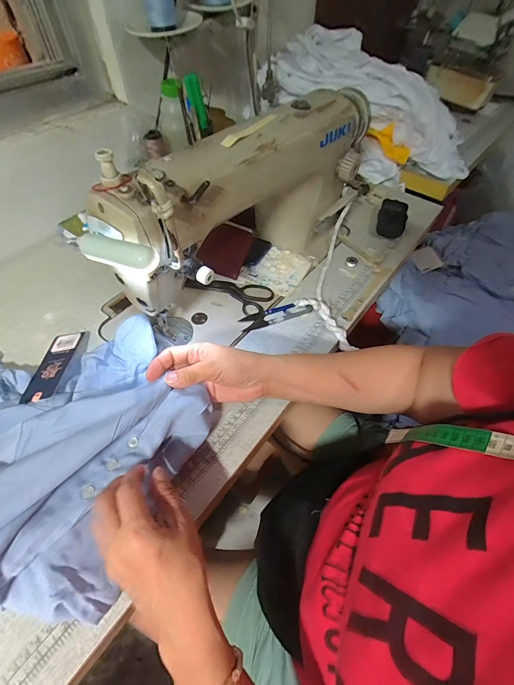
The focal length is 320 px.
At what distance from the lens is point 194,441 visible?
1.173 feet

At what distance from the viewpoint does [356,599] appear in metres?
0.244

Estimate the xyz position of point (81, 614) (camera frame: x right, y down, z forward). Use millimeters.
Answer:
(-143, 222, 263)

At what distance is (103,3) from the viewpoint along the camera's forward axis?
1.638 ft

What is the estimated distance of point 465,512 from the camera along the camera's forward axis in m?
0.226

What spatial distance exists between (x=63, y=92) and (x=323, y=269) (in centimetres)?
53.0

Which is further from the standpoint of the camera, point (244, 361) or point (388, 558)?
point (244, 361)

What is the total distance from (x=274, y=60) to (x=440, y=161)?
439 millimetres

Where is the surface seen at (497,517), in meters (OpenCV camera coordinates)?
(0.154, 0.112, 0.206)

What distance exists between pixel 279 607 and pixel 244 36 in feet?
3.243

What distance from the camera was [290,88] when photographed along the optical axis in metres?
0.717

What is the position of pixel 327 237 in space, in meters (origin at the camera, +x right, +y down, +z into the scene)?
(0.136, -0.203, 0.621)

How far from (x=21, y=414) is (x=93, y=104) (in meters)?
0.560

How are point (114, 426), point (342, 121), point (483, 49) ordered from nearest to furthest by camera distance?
point (114, 426) < point (342, 121) < point (483, 49)

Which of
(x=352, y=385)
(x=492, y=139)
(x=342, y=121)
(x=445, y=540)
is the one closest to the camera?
(x=445, y=540)

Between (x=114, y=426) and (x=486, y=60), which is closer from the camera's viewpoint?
(x=114, y=426)

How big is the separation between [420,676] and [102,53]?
86.1 centimetres

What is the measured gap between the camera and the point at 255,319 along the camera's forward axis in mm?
498

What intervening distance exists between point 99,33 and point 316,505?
798 millimetres

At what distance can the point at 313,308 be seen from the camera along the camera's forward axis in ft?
1.646

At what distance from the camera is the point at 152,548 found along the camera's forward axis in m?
0.246

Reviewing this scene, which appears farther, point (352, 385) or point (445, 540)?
point (352, 385)

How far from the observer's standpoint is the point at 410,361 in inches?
15.26
